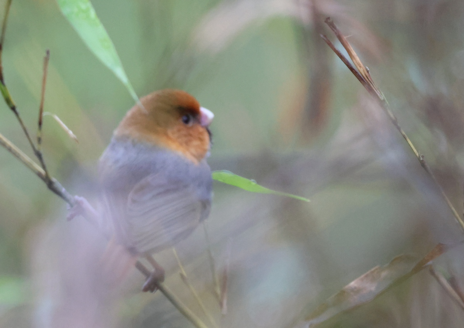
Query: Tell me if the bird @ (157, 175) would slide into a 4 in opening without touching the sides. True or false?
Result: True.
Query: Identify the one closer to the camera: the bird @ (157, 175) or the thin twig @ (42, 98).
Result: The thin twig.
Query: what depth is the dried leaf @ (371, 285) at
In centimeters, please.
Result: Around 21.0 cm.
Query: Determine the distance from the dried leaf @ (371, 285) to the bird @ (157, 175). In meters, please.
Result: Around 0.095 m.
